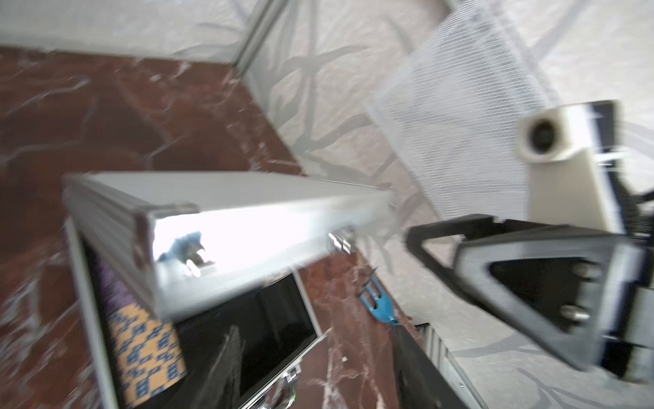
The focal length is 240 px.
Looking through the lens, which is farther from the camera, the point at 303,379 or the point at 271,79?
the point at 271,79

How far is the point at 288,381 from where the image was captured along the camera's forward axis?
0.290 meters

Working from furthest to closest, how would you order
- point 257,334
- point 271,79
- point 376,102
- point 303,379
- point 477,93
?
1. point 271,79
2. point 376,102
3. point 477,93
4. point 303,379
5. point 257,334

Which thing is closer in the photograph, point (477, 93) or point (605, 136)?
point (605, 136)

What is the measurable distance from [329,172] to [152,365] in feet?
1.435

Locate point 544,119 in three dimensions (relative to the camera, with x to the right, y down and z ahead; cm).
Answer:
(14.2, -5.2, 15.3)

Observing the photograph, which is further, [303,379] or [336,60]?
[336,60]

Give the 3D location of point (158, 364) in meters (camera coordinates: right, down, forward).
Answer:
(-0.132, 0.118, 0.188)

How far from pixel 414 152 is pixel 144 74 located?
1.488 ft

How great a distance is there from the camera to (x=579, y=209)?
5.73 inches

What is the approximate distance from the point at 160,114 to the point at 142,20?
14.2 cm

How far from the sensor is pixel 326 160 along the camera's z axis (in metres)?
0.547

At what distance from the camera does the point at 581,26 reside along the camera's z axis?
0.310 m

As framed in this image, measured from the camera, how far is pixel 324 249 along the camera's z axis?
0.134 m

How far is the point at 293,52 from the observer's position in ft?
1.611

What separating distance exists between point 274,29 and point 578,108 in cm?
51.8

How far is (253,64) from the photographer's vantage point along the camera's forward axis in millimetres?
538

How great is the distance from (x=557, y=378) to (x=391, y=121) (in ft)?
2.024

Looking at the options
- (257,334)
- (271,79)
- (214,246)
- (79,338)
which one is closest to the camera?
(214,246)

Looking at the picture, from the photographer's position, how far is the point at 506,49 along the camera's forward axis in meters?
0.326

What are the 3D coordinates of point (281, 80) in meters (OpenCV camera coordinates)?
(-0.101, -0.256, 0.526)

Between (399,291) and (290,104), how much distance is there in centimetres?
49.0

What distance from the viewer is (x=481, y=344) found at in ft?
1.789
